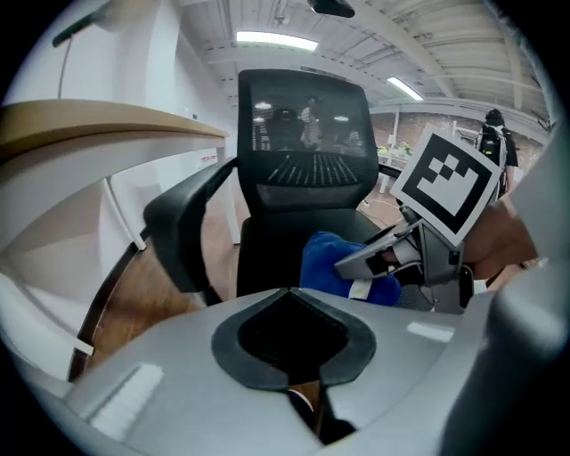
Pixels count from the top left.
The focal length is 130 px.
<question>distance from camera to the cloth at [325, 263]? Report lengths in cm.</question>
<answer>18.2 cm</answer>
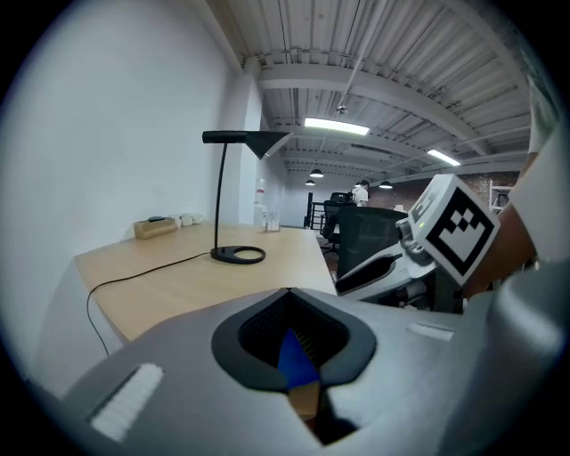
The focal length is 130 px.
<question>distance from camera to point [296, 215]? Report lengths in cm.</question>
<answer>478.0 cm</answer>
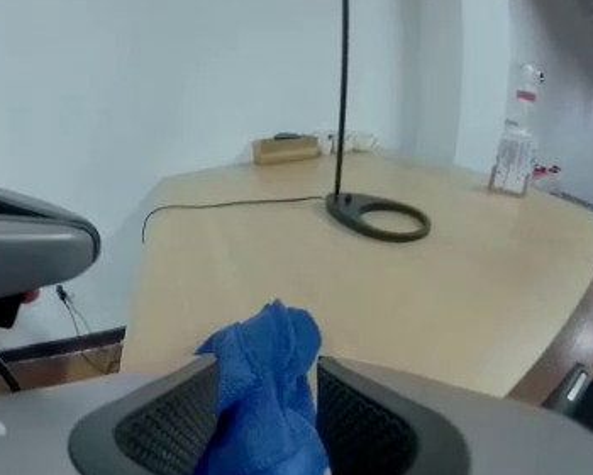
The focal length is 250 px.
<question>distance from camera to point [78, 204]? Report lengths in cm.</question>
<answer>77.8 cm</answer>
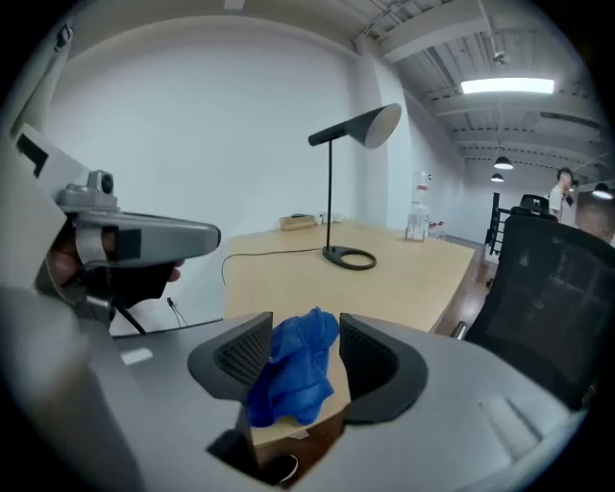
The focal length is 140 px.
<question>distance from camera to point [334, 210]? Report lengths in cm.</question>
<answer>125.1 cm</answer>
